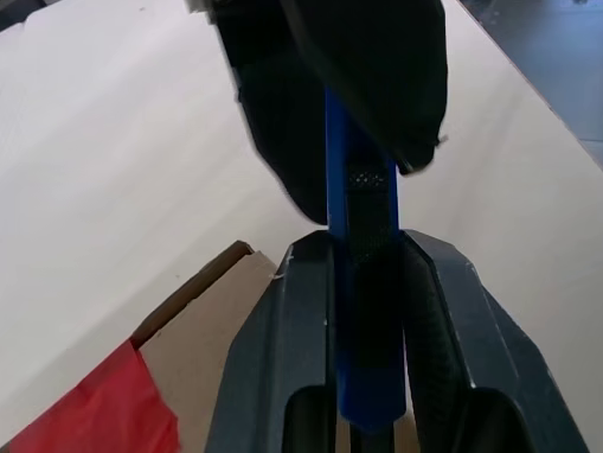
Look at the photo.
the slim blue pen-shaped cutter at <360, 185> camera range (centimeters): 9.4
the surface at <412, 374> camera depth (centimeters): 7.7
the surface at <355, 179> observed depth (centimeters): 9.4
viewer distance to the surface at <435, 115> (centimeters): 8.9
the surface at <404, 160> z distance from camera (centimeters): 9.2
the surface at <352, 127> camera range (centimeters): 9.4
